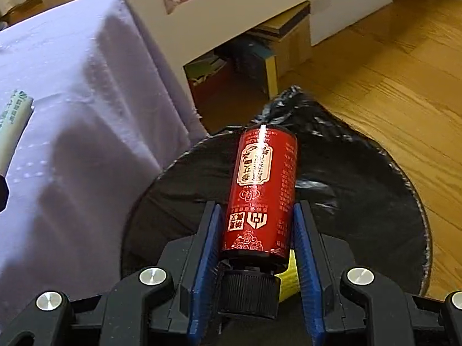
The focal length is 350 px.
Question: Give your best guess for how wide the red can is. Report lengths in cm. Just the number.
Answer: 2.2

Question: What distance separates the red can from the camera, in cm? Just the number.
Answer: 11.3

